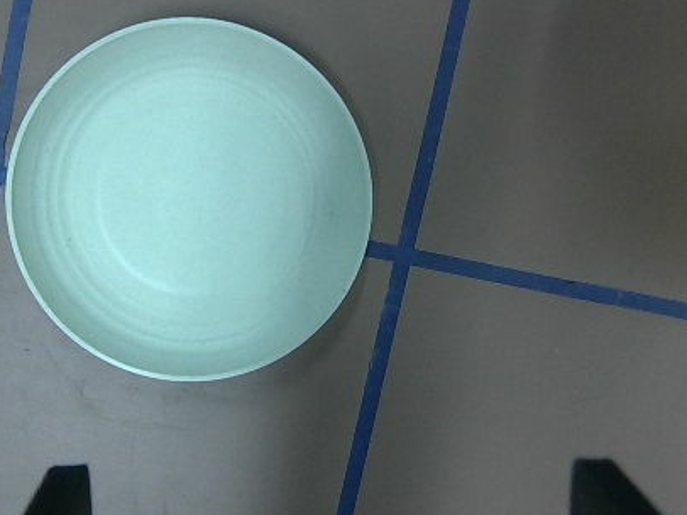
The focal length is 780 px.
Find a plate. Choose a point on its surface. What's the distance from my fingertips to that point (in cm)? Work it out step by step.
Where the fingertips would meet: pixel (325, 480), depth ≈ 16.0 cm
Plate: pixel (190, 192), depth ≈ 45.3 cm
Ahead = object depth - fingertip depth = 45.3 - 16.0 = 29.3 cm
Right of the fingertips ≈ -5.7 cm
Down from the fingertips ≈ -6.0 cm
Distance = √(ahead² + right² + down²) = √(29.3² + (-5.7)² + (-6.0)²) = 30.4 cm
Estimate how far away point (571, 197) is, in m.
0.459
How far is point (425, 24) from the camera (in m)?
0.449
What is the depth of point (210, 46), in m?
0.436
